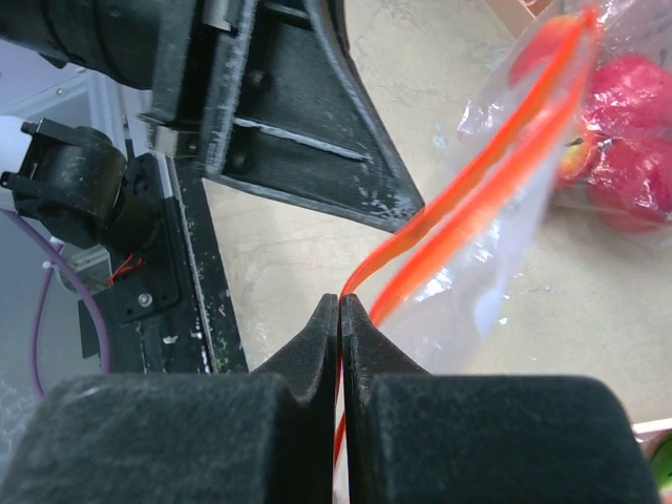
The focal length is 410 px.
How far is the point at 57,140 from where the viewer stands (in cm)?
32.5

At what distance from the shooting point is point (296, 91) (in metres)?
0.147

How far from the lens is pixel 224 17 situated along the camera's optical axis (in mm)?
133

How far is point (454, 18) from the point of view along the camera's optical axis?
0.481 meters

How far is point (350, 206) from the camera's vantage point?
0.159m

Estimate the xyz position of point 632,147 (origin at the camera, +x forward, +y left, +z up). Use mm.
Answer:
(311, -221, 84)

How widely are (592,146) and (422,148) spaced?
0.159 metres

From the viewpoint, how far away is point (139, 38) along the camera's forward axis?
0.147 metres

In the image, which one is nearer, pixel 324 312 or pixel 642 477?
pixel 642 477

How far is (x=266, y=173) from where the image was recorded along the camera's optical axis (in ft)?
0.519

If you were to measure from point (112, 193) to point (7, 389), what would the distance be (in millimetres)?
246

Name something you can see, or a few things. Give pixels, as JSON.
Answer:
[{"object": "clear plastic zip-top bag", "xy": [504, 242]}]

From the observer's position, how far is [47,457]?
0.030 meters

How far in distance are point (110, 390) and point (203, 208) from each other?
455mm

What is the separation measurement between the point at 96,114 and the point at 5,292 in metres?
0.249

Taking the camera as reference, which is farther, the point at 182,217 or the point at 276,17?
the point at 182,217

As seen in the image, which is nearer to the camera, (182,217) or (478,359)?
(478,359)

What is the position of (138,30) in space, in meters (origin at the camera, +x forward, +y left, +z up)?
(0.146, 0.073, 0.081)
